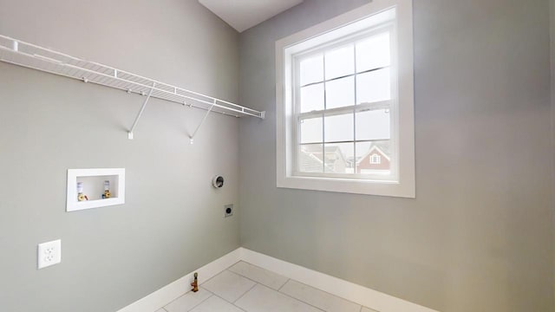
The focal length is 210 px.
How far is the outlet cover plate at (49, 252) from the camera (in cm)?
106.9
